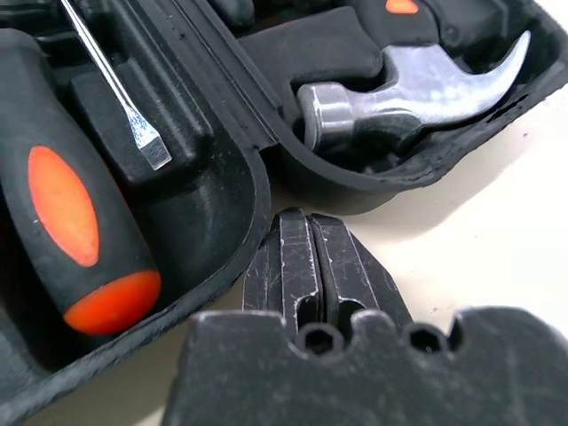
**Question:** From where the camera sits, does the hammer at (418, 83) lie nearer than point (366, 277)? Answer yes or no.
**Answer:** no

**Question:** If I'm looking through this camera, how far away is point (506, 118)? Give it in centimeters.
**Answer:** 12.5 centimeters

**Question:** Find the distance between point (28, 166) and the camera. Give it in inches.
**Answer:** 3.4 inches

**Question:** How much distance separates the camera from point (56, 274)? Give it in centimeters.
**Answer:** 8.1 centimeters

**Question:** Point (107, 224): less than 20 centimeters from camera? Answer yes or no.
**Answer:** yes

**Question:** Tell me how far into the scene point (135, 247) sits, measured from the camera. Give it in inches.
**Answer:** 3.5 inches

